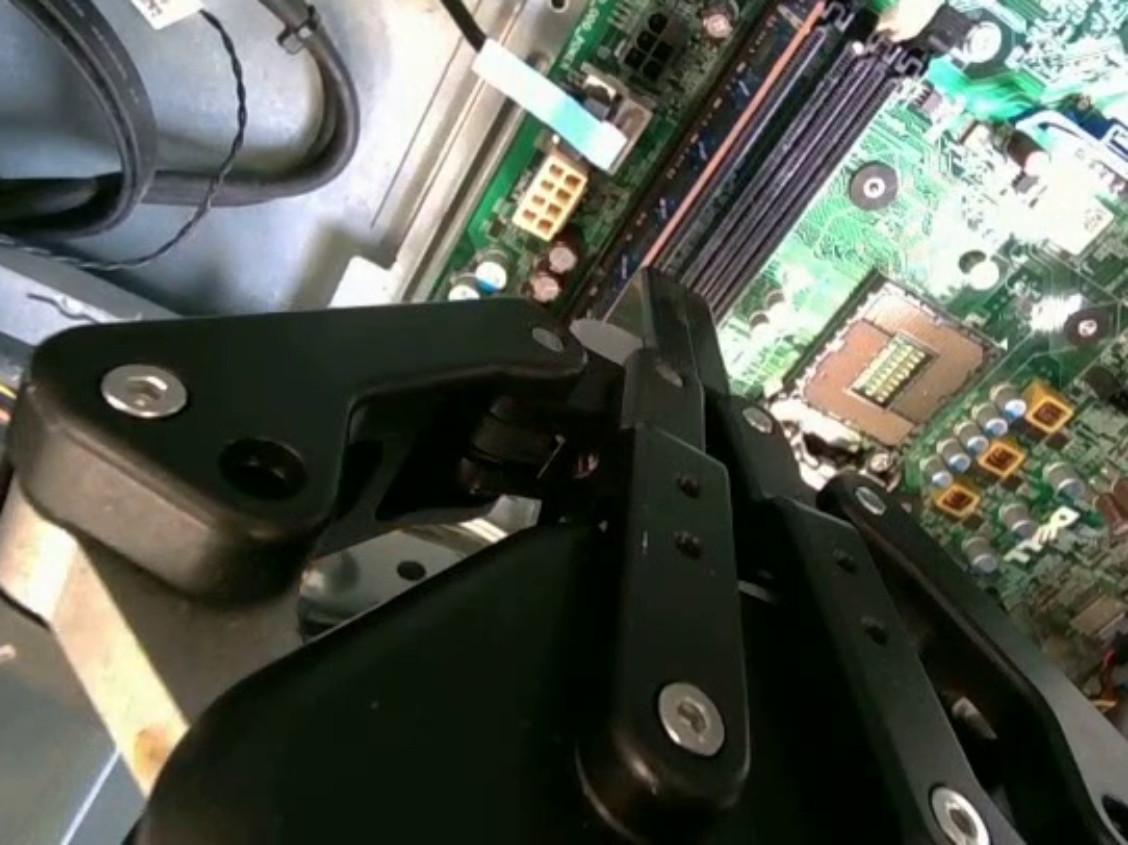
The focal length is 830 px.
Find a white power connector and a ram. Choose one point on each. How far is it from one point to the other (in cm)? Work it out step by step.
White power connector: pixel (550, 190), depth ≈ 18.8 cm
Ram: pixel (727, 125), depth ≈ 16.4 cm
Difference across the image ≈ 3.8 cm
Depth difference = 18.8 − 16.4 = 2.4 cm
Total distance = √(difference across the image² + depth difference²) = √(3.8² + 2.4²) = 4.5 cm
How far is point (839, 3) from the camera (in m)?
0.166
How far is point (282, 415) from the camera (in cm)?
7.5
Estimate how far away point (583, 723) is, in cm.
6.5
